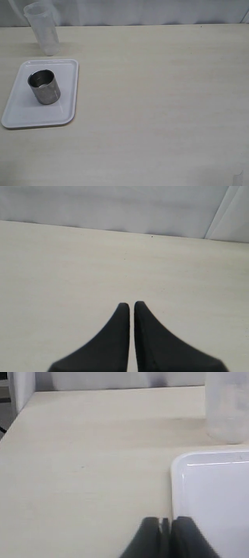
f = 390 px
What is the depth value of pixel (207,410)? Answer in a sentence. The range from the camera to pixel (207,410) is 50.8 cm.
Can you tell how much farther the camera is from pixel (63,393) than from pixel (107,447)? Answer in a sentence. The front-to-back separation from pixel (107,447) back to pixel (63,393) is 16.1 cm.
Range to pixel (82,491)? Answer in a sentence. In camera coordinates, pixel (82,491) has a depth of 45.5 cm.
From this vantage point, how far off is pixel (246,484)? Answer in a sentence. Looking through the camera, pixel (246,484) is about 42.9 cm away.
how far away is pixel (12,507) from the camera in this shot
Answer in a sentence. The z-distance from the camera to pixel (12,507) is 44.6 cm.
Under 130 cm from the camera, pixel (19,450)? Yes
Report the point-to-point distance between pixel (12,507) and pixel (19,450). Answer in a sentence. The vector from pixel (12,507) to pixel (19,450) has a length of 11.9 cm.
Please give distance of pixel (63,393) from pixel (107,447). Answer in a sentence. Going straight from pixel (63,393) to pixel (107,447) covers 20.6 cm.
